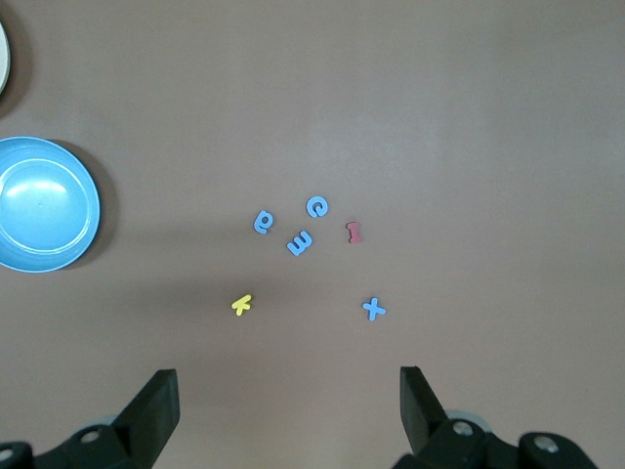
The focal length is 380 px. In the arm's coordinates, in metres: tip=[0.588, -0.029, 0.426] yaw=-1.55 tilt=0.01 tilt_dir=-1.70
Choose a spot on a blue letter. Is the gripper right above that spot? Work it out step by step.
Blue letter: at (298, 244)
Spot straight below the gripper: (301, 242)
Gap right in the image ≈ -0.005 m
Gap up in the image ≈ -0.003 m
Image right, in the arm's axes = (cos(yaw), sin(yaw)) = (cos(-1.55), sin(-1.55)) = (0.021, -1.000)
Image up, in the arm's axes = (-sin(yaw), cos(yaw)) = (1.000, 0.021)
Move = gap right × image right + gap up × image up = -0.005 × (0.021, -1.000) + (-0.003) × (1.000, 0.021) = (-0.003, 0.005) m
Target = tip + move = (0.588, -0.029) + (-0.003, 0.005) = (0.585, -0.024) m
Distance to move = √((-0.003)² + 0.005²) = 0.006 m
Lined up (within 0.02 m)? 0.006 < 0.02, so yes
